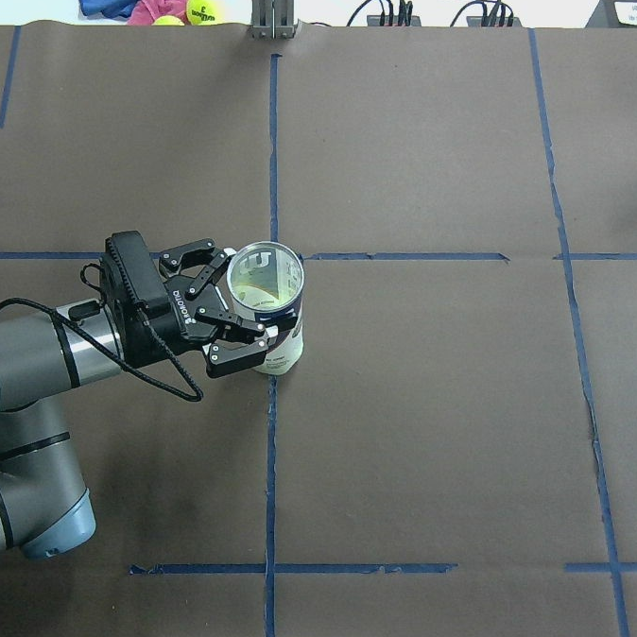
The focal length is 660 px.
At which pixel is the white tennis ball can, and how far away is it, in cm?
(266, 279), 74.0 cm
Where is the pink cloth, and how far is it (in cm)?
(148, 8), 115.9 cm
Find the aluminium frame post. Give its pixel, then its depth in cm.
(272, 16), 99.0 cm
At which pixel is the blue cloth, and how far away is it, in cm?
(117, 7), 117.3 cm
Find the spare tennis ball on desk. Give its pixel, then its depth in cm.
(201, 9), 112.3 cm
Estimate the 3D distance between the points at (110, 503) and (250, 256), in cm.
34.5
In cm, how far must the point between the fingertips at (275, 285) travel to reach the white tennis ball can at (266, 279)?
5.6
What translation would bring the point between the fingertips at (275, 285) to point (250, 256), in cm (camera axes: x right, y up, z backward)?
-2.6, 3.1, -0.7
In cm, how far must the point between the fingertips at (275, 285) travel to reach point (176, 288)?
10.4
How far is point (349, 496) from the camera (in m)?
0.789
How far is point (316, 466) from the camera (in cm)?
79.8
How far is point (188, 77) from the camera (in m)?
1.006
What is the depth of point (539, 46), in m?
1.030
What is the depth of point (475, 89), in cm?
99.5
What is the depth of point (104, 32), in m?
1.033
